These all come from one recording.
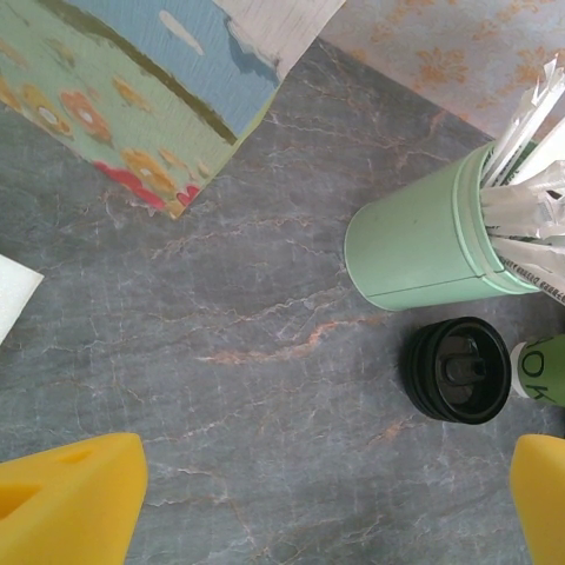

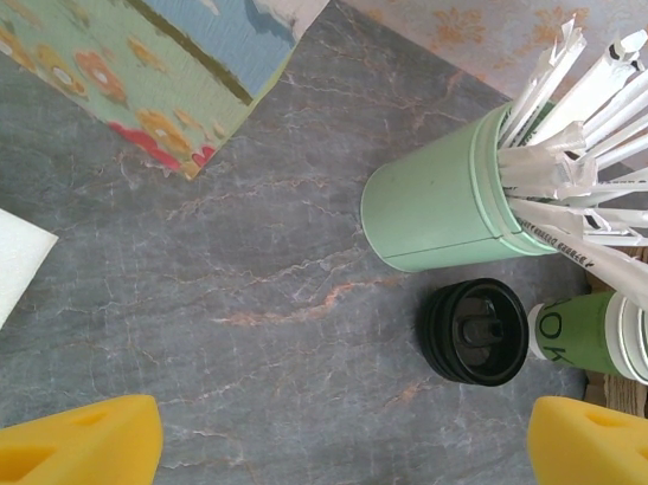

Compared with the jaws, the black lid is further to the right in the image.
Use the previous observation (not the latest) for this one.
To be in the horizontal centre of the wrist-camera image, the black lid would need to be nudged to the left.
